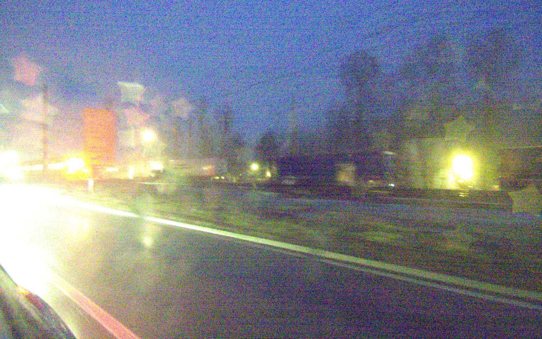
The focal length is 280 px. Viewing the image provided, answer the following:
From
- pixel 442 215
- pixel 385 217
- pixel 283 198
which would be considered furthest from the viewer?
pixel 283 198

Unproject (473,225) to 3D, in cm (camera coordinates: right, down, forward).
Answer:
(445, 118, 607)

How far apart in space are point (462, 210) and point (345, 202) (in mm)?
3363

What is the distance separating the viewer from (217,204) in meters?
9.98

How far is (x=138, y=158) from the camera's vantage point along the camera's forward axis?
61.7 feet

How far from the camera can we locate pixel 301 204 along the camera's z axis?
9.31 m

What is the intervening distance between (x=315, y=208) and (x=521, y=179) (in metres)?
22.4

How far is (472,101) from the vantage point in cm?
3092

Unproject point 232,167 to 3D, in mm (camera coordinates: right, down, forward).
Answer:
(-6805, -279, 55875)

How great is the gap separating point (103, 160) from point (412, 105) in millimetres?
34702

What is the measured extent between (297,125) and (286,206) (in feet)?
171

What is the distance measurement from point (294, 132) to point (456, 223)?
5475 cm

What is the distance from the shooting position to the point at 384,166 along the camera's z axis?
28.3 m

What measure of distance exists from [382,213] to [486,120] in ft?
103

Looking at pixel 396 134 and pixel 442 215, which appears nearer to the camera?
pixel 442 215

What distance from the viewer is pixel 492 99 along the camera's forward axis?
3033cm

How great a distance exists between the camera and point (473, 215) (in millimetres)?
7050

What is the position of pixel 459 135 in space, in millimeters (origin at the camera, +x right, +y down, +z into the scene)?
(25290, -4180, 36854)

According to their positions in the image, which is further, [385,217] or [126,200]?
[126,200]

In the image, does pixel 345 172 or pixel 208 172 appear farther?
pixel 208 172

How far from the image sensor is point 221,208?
924 centimetres

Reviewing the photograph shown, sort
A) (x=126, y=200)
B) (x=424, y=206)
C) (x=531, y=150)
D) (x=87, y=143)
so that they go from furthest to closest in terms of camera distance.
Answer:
(x=531, y=150), (x=87, y=143), (x=126, y=200), (x=424, y=206)

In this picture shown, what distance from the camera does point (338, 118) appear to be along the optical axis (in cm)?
4309
